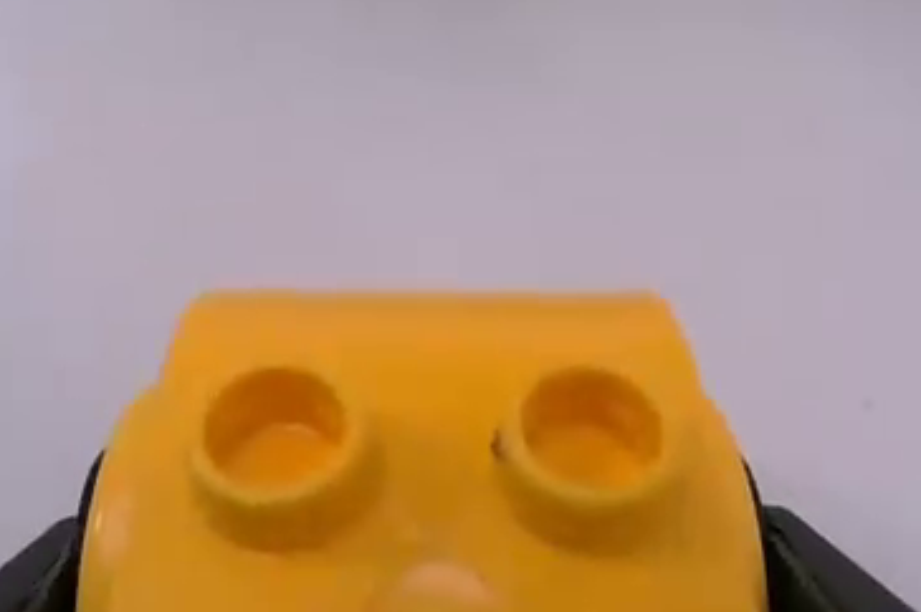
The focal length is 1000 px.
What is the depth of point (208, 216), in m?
0.156
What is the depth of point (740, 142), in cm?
16.3
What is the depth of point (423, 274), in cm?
14.5
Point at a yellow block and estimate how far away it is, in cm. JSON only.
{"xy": [426, 544], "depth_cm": 7.2}
